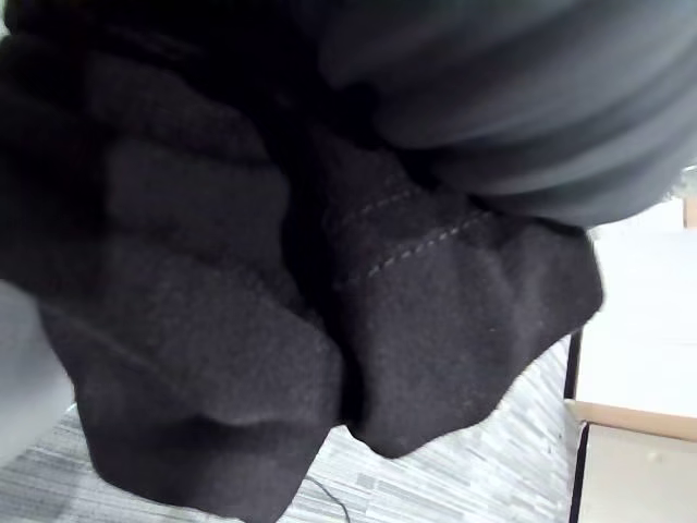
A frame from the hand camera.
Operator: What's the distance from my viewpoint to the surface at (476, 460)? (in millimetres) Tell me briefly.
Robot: 1255mm, roughly.
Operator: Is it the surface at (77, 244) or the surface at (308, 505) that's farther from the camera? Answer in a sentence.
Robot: The surface at (308, 505), it's more distant.
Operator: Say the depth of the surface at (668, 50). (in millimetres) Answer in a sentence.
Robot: It's roughly 42mm from the lens.
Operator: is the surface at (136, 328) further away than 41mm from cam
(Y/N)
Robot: Y
